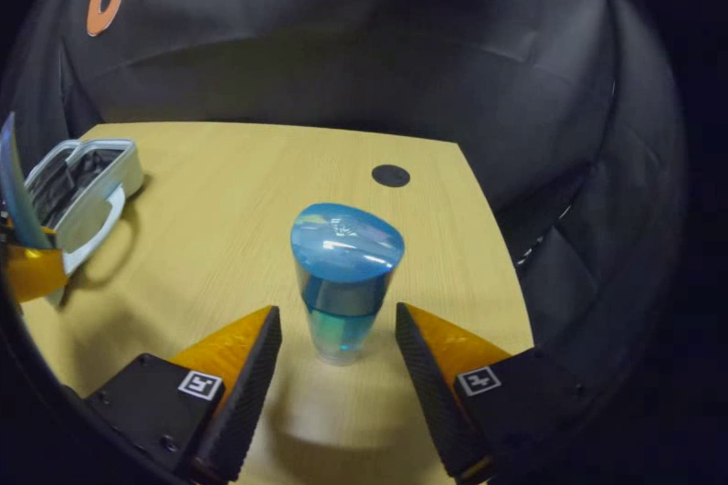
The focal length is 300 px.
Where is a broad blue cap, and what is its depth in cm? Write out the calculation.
Location: (347, 245)
Edge pixels: (291, 230), (399, 261)
Apparent size = sqrt((399 - 291)^2 + (261 - 230)^2) = 112 px
Real size ≈ 3.9 cm
Depth = focal length * real size / apparent size = 300 * 3.9 / 112 = 10.4 cm
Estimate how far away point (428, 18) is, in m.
0.421
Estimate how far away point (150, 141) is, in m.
0.545
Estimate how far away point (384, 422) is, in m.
0.167
